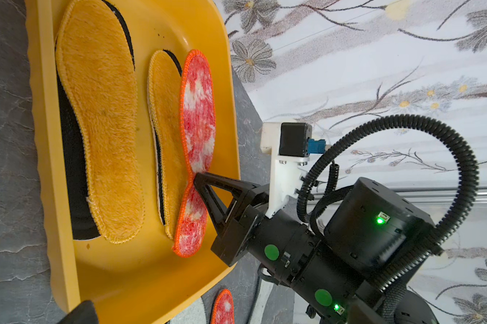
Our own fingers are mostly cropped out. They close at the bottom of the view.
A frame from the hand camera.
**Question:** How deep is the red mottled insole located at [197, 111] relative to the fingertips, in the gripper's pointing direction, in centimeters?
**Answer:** About 22.7 centimeters

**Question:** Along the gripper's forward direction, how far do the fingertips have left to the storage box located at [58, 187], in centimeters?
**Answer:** About 8.0 centimeters

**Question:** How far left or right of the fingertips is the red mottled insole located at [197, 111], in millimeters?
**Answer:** Left 32 millimeters

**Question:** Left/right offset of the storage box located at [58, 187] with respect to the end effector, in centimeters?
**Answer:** Left 11.1 centimeters

